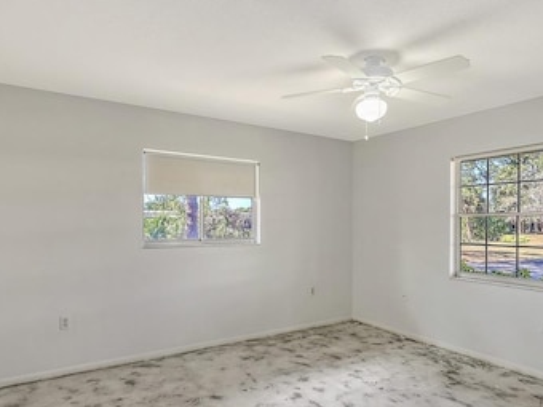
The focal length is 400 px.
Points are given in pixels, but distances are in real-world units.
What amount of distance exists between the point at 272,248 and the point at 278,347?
115cm

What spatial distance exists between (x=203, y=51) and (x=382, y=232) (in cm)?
324

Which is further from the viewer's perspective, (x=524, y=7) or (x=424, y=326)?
(x=424, y=326)

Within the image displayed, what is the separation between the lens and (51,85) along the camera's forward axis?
341 centimetres

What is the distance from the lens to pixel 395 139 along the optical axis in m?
4.86

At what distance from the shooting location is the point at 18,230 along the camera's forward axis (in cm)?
340

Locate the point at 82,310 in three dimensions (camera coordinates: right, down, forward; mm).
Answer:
(-1684, 967, 3621)

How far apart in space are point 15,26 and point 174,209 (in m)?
2.20

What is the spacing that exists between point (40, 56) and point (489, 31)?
2.85m

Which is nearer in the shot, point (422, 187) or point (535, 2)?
point (535, 2)

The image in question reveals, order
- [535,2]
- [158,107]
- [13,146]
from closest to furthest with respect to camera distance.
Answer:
[535,2] → [13,146] → [158,107]

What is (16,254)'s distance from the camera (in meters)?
3.38

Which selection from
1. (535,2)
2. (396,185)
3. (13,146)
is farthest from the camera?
(396,185)

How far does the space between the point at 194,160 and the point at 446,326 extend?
324 centimetres

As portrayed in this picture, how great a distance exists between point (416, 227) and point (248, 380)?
254 cm

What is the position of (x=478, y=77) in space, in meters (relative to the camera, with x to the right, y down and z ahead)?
(1.57, -0.95, 3.03)

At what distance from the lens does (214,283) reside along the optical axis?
171 inches

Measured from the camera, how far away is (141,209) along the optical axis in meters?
3.96

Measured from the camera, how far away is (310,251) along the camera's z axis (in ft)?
16.7

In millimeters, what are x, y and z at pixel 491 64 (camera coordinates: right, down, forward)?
(1538, -963, 2791)

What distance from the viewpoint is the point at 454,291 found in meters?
4.13

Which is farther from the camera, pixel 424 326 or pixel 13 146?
pixel 424 326

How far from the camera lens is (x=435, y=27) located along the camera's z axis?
2.28 metres
